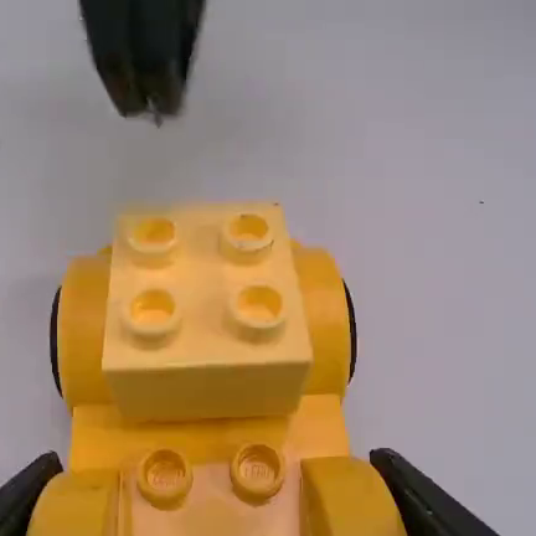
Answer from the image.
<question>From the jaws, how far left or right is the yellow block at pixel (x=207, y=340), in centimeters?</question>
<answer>0.2 cm to the left</answer>
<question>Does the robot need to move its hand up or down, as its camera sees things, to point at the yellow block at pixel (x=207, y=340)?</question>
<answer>up</answer>
